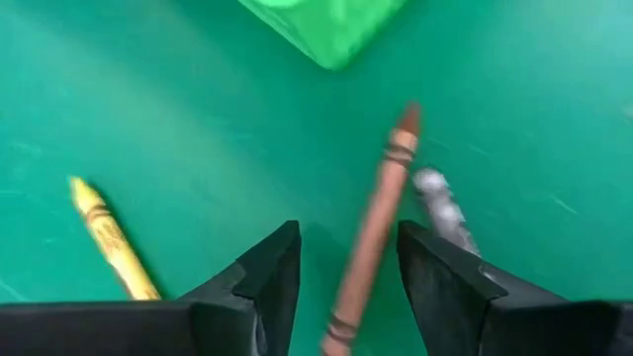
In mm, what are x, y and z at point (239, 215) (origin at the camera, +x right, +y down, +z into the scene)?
(-33, 14, 132)

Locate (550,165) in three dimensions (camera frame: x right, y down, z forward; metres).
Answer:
(0.082, -0.005, 0.112)

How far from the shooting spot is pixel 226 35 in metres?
0.151

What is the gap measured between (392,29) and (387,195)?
71mm

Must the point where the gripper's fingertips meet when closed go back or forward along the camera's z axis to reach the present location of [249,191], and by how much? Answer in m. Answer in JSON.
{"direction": "forward", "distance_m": 0.023}

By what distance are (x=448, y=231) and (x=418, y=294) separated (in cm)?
3.0

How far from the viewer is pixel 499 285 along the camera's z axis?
6.3 centimetres

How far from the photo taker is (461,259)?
0.247 feet

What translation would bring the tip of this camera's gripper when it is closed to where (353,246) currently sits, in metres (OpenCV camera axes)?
(0.002, 0.005, 0.008)

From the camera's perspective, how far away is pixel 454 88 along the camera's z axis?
12.4 centimetres

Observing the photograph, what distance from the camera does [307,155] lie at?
130 millimetres

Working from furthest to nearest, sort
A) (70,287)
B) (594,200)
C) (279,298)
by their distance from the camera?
(70,287) > (594,200) > (279,298)

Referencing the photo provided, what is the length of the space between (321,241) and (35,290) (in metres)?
0.134

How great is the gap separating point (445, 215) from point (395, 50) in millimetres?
70

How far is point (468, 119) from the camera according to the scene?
0.395 feet

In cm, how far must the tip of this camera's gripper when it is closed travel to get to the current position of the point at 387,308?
2.8

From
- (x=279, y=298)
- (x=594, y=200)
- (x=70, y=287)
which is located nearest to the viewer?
(x=279, y=298)

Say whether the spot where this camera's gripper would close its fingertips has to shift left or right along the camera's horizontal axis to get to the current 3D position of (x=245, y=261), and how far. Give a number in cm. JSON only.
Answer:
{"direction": "left", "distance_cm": 2.7}

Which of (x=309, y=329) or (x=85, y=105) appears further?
(x=85, y=105)

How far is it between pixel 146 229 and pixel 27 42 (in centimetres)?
14.2

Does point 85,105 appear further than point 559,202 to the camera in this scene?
Yes

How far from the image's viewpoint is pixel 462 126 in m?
0.120

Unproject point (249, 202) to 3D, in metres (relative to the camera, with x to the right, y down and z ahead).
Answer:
(-0.029, 0.009, 0.132)

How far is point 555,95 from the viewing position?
0.116 metres

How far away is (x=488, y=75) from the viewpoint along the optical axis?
123 mm

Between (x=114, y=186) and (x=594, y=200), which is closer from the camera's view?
(x=594, y=200)
